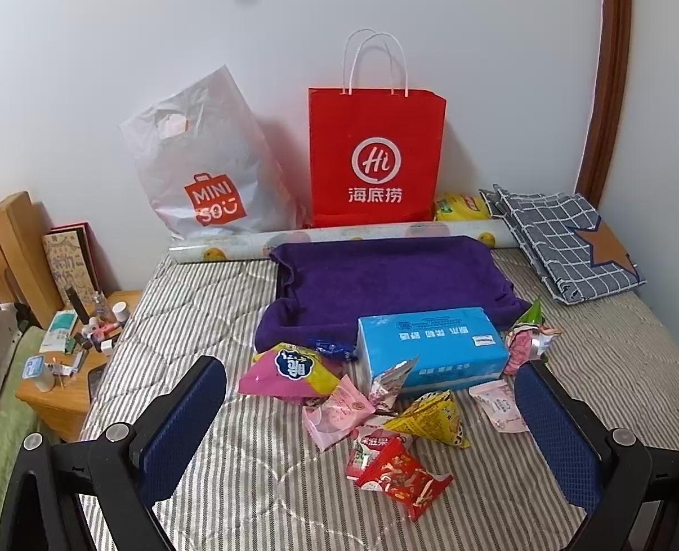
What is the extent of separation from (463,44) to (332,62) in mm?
264

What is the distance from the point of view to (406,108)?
0.52 metres

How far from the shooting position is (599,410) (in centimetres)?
31.3

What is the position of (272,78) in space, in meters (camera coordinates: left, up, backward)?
(0.133, 0.368, -0.573)

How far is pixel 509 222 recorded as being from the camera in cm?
61.7

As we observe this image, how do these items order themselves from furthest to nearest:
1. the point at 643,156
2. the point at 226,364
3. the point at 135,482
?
the point at 643,156 > the point at 226,364 > the point at 135,482

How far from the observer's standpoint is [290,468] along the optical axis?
0.29m

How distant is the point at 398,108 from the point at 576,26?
523 millimetres

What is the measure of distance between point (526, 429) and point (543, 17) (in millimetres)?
780

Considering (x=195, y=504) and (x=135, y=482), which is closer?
(x=135, y=482)

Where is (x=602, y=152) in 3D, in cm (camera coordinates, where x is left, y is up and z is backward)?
(-64.4, 30.2, -63.7)

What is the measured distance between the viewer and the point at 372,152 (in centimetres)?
56.6

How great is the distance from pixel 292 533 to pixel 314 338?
0.22m

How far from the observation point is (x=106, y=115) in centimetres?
56.3

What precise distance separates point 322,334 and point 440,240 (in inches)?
11.77

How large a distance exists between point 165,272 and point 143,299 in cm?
7.7

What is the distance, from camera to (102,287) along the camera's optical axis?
81.0cm

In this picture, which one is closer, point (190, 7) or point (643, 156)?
point (190, 7)

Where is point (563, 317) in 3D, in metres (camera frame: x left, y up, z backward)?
(-0.350, -0.070, -0.462)

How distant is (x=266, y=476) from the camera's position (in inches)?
11.32

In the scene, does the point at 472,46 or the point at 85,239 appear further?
the point at 85,239

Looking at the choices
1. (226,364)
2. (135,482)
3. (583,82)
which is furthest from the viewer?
(583,82)

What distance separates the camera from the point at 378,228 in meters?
0.60
